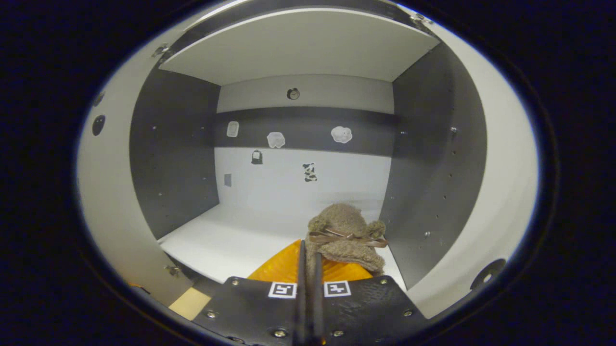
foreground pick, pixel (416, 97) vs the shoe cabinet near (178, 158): pixel (416, 97)
